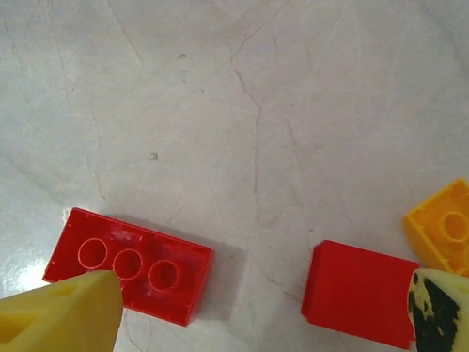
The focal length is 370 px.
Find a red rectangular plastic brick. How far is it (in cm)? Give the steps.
Pixel: (163, 271)
Edge pixels: (58, 241), (203, 289)
Apparent size = √((203 - 58)² + (289 - 241)²) = 153 px
Actual size ≈ 6.5 cm
Distance = focal length · actual size / apparent size = 370 · 6.5 / 153 = 15.7 cm
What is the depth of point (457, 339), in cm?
7.2
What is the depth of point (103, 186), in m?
0.19
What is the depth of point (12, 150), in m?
0.19
